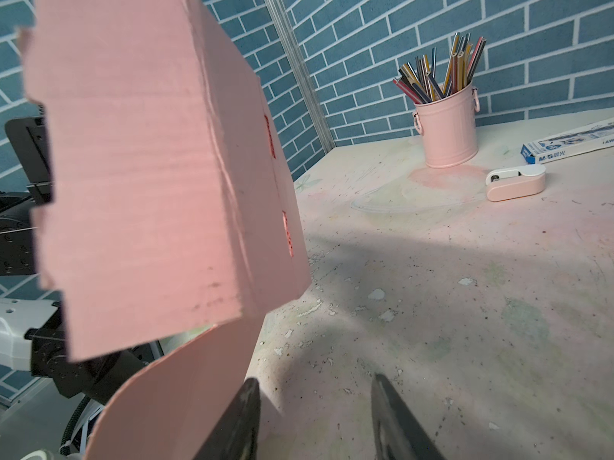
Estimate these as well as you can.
If I want the fingers aimed exactly at the box at pixel (x=159, y=179), how do I shift them without going forward (inches)?

1 inch left, then 3 inches up.

